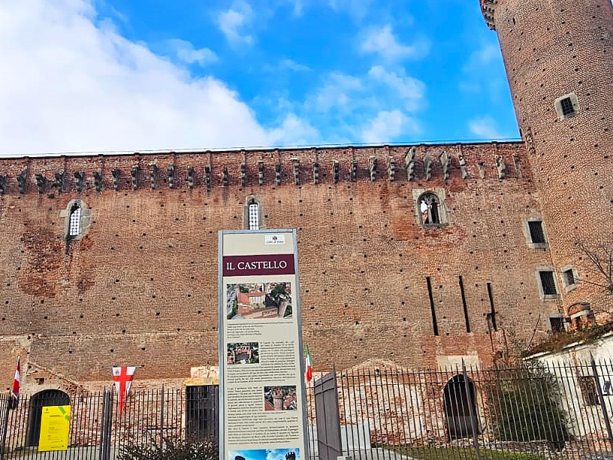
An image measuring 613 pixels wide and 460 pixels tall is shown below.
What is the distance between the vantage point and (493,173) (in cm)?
2390

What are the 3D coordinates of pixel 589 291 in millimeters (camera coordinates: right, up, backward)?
(10159, -2323, -19798)

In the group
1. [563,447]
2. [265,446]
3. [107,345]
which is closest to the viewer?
[265,446]

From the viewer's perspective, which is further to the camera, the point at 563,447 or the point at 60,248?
the point at 60,248

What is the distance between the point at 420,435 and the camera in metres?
18.6

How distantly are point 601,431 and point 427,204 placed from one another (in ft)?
36.6

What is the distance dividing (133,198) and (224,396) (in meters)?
21.2

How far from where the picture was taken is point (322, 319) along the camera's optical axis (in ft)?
68.4

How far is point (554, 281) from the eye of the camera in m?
21.9

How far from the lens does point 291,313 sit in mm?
3123

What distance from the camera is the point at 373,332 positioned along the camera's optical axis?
20.8 m

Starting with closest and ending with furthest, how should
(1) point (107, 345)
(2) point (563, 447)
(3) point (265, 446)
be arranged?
(3) point (265, 446) → (2) point (563, 447) → (1) point (107, 345)

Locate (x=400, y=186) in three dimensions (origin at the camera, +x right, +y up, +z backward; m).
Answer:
(4.02, 1.80, -23.82)

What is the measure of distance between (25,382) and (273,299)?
1981 cm

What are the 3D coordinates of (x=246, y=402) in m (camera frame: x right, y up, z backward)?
(-0.35, -0.99, -2.91)

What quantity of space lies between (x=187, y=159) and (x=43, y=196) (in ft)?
21.4

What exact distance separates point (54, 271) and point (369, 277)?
1309 cm

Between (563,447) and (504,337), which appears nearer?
(563,447)

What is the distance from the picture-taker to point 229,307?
3.12 meters

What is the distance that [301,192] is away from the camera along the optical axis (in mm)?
23372

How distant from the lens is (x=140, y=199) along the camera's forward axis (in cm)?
2276

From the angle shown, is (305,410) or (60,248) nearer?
(305,410)

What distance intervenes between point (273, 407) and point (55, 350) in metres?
19.7
